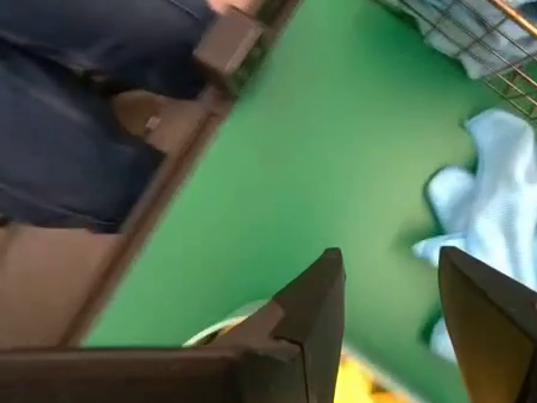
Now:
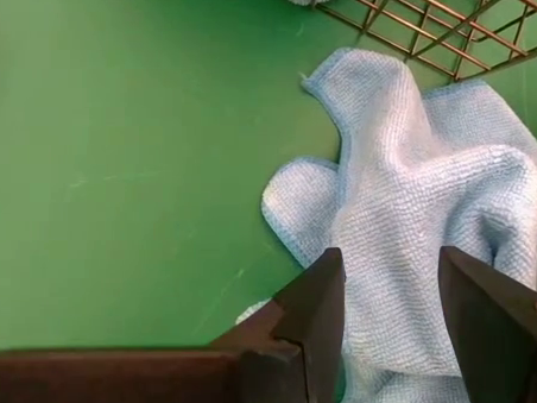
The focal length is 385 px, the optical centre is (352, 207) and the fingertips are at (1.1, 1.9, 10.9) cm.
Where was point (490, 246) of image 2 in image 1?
out of view
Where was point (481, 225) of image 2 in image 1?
out of view
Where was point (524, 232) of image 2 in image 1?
out of view
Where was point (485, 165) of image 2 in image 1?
out of view
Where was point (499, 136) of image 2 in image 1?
out of view
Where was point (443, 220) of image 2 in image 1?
out of view
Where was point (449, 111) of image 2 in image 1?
out of view
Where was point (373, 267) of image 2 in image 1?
[495, 233]
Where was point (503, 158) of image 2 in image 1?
out of view
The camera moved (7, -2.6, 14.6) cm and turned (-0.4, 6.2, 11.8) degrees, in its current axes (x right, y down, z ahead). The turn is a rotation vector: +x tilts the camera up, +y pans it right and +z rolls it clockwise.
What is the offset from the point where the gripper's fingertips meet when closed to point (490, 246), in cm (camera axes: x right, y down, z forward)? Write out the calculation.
Same point in image 1: out of view, so can't triangulate
Depth ≈ 15.0 cm
Right of the camera = (x − centre x) × depth / focal length = (490 − 352) × 15.0 / 385 = 5.4 cm
Down from the camera = (y − centre y) × depth / focal length = (246 − 207) × 15.0 / 385 = 1.5 cm
From the fingertips = (right, down, depth) − fingertips = (5.4, 1.5, 15.0) − (1.1, 1.9, 10.9) = (4.3, -0.4, 4.1) cm
Between the fingers? no
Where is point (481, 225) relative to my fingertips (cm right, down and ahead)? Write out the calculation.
Same point in image 1: out of view, so can't triangulate
Depth ≈ 14.9 cm
Right of the camera = (x − centre x) × depth / focal length = (481 − 352) × 14.9 / 385 = 5.0 cm
Down from the camera = (y − centre y) × depth / focal length = (225 − 207) × 14.9 / 385 = 0.7 cm
From the fingertips = (right, down, depth) − fingertips = (5.0, 0.7, 14.9) − (1.1, 1.9, 10.9) = (3.9, -1.2, 4.0) cm
Between the fingers? no
